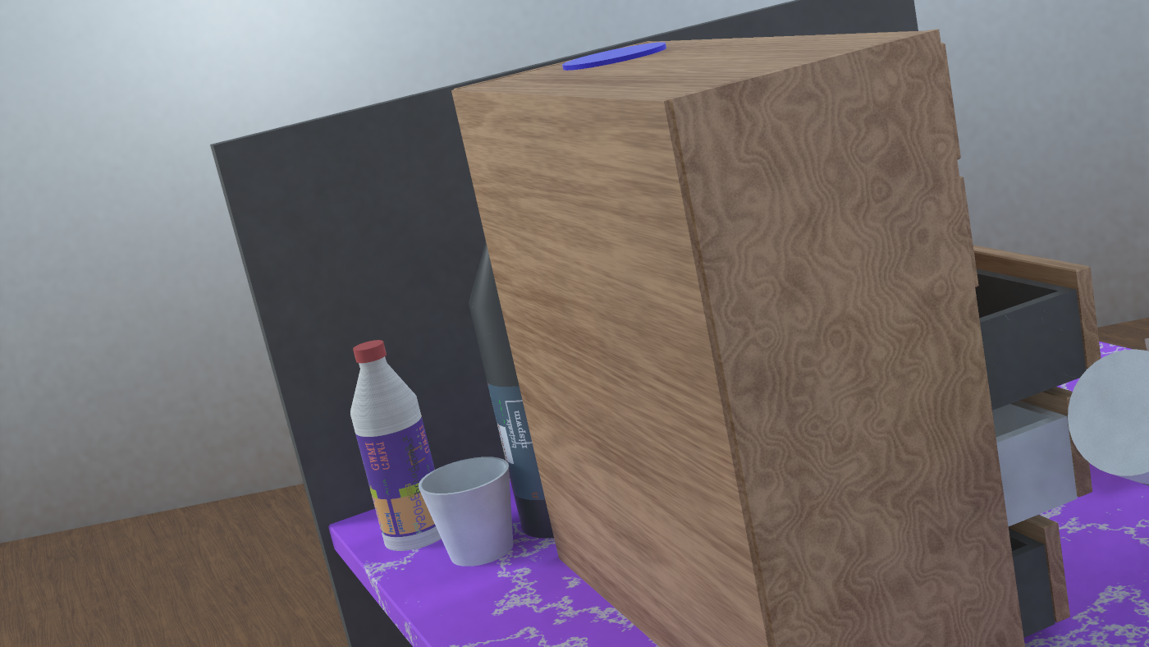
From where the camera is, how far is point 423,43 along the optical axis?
4009 mm

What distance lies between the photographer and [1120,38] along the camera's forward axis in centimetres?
399.8

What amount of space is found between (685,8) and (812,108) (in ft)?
10.620

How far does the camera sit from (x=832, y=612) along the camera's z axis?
90.6 centimetres

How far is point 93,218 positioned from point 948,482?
3.646 meters

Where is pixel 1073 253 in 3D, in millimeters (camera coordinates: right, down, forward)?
(1469, -207, 4161)

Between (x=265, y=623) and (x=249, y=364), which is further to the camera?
(x=249, y=364)

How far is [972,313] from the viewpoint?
90.8 centimetres

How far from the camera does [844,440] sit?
887 millimetres

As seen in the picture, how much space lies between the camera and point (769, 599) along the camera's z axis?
88.6 cm

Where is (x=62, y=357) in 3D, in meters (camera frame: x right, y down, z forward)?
(-1.542, 0.103, 4.256)

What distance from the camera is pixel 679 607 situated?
1031 millimetres

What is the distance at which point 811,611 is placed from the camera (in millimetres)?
900

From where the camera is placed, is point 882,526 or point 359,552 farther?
point 359,552

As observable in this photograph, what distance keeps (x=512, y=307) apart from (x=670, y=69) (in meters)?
0.306

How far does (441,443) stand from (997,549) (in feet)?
2.397

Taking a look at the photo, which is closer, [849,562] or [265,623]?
[849,562]
